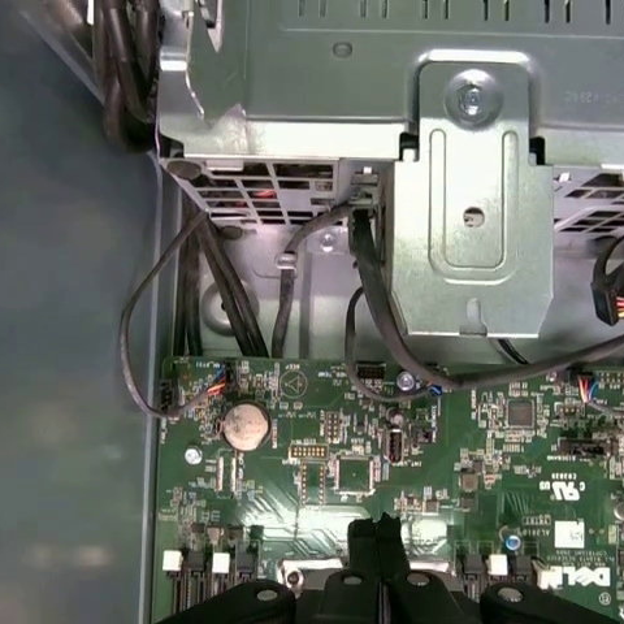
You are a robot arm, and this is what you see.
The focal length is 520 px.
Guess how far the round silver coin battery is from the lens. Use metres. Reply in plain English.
The camera sees the round silver coin battery at a depth of 0.225 meters.
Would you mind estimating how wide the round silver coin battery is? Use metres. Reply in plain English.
Width-wise, the round silver coin battery comes in at 0.023 meters.
